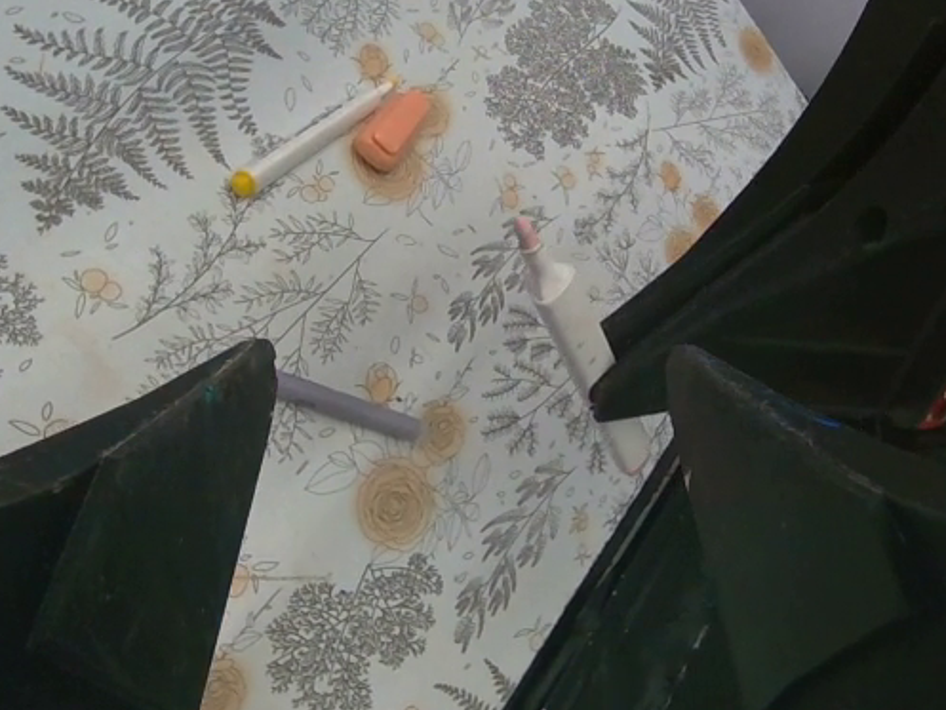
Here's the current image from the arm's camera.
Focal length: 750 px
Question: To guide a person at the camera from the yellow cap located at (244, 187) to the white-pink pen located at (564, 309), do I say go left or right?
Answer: right

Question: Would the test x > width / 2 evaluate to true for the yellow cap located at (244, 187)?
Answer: no

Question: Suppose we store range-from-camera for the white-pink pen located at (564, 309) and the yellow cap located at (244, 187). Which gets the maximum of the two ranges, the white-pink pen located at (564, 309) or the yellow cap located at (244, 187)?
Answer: the yellow cap

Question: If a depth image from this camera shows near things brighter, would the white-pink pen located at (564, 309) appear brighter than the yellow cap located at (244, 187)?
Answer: yes

